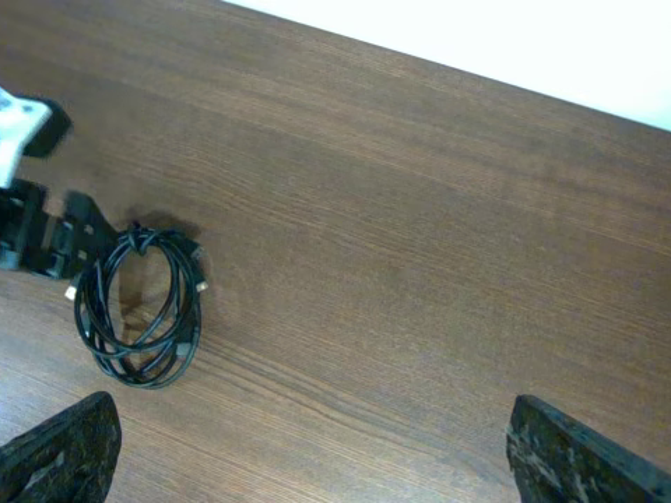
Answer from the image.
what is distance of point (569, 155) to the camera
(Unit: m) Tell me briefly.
Looking through the camera, point (569, 155) is about 0.517 m away.
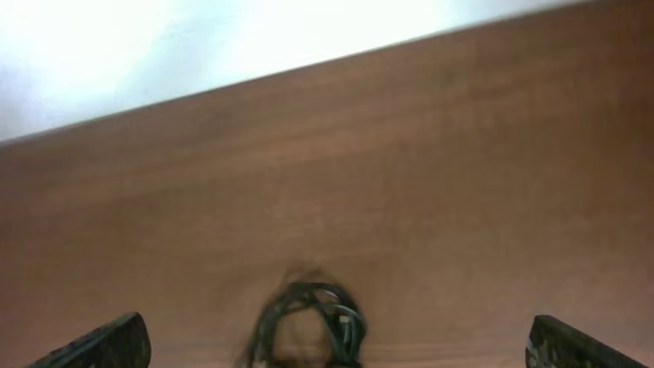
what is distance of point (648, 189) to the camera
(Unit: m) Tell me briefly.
Looking through the camera, point (648, 189) is about 0.408 m away.
